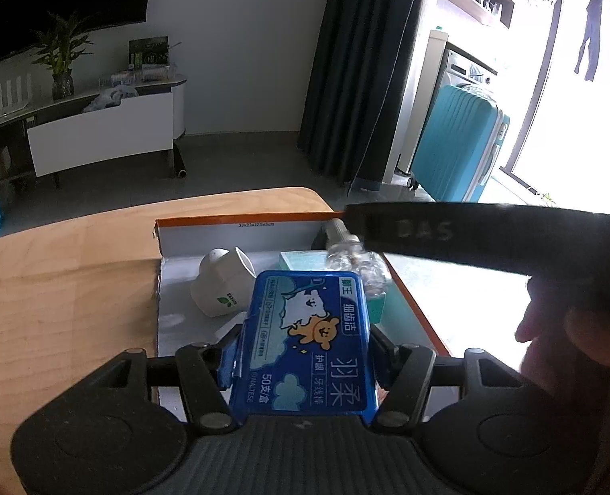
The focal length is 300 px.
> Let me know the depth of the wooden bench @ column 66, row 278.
About 250 mm
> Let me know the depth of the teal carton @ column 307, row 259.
About 270 mm
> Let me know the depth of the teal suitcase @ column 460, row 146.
About 1127 mm
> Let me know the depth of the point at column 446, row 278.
About 998 mm
